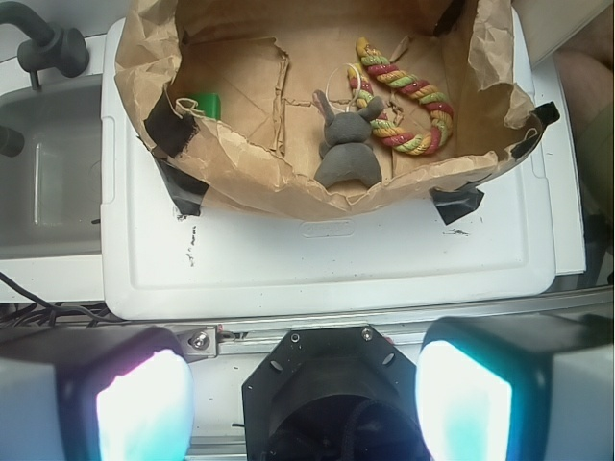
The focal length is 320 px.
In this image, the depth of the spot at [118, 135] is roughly 30.3 cm.
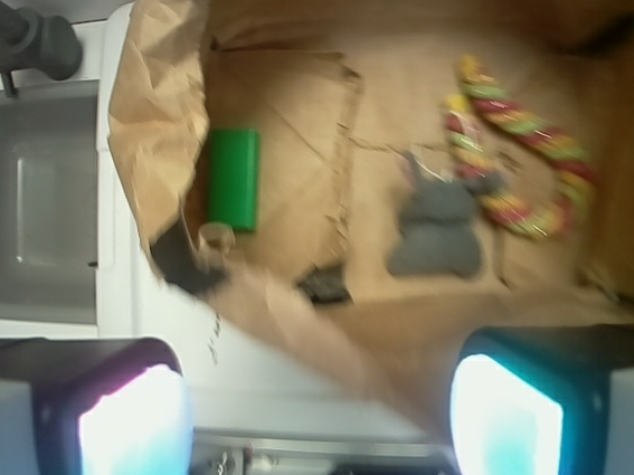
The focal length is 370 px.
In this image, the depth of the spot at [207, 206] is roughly 23.8 cm.
